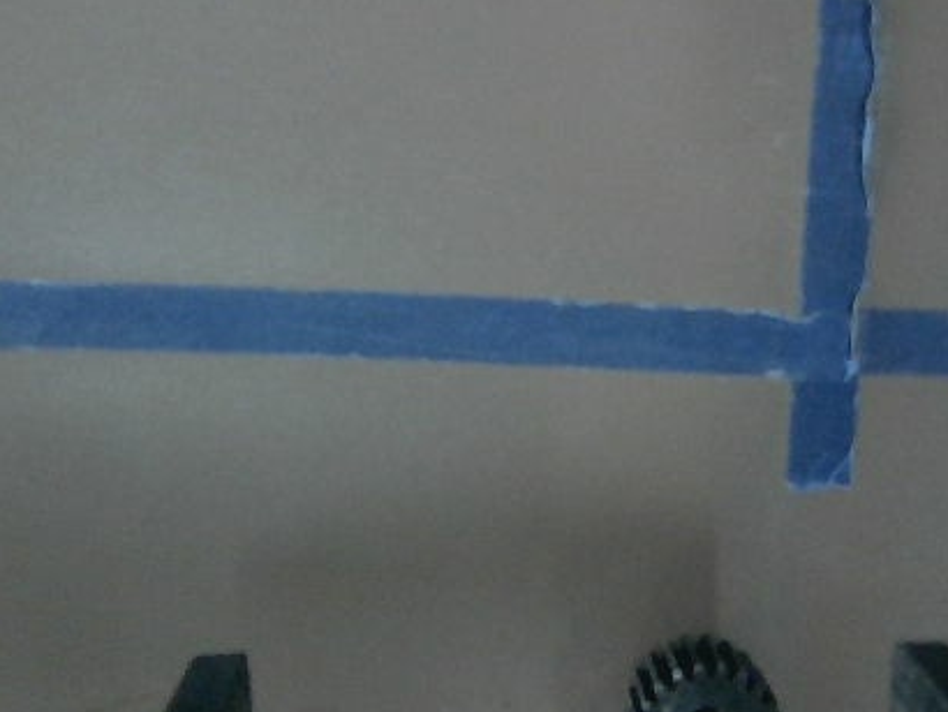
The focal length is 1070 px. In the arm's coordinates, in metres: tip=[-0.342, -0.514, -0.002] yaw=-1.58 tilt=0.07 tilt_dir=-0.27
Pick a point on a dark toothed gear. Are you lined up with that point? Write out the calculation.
Dark toothed gear: pixel (701, 708)
Going straight down, the gripper lands at: (560, 663)
Offset right in the picture ≈ 0.021 m
Offset up in the picture ≈ -0.005 m
Picture right, in the arm's axes = (cos(yaw), sin(yaw)) = (cos(-1.58), sin(-1.58)) = (-0.009, -1.000)
Picture up, in the arm's axes = (-sin(yaw), cos(yaw)) = (1.000, -0.009)
Move = offset right · picture right + offset up · picture up = 0.021 · (-0.009, -1.000) + (-0.005) · (1.000, -0.009) = (-0.005, -0.021) m
Goal = tip + move = (-0.342, -0.514) + (-0.005, -0.021) = (-0.347, -0.535) m
Length of the move = √((-0.005)² + (-0.021)²) = 0.022 m
Lined up (within 0.02 m)? 0.022 ≥ 0.02, so no
